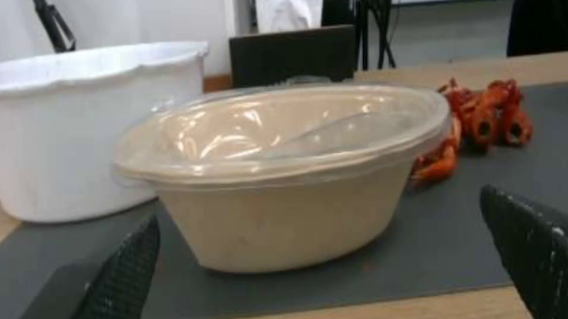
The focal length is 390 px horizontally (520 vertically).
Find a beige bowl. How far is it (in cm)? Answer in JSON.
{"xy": [285, 183], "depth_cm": 17.3}
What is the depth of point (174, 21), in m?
0.735
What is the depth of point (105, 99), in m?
0.283
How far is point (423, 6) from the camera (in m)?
2.643
